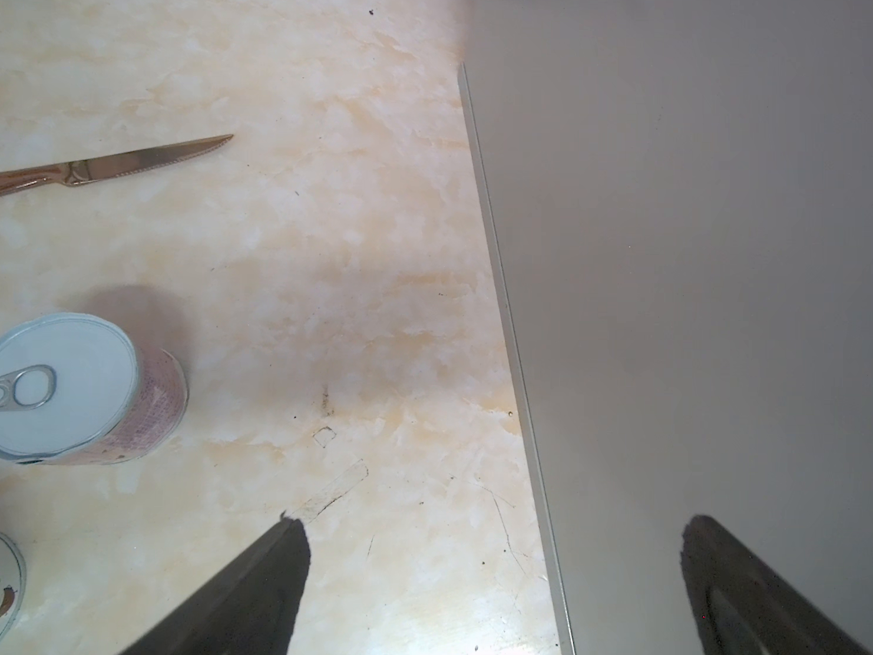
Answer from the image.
left/right shift for the pink can = 22.1 cm left
fingertip plane to the pink can = 11.4 cm
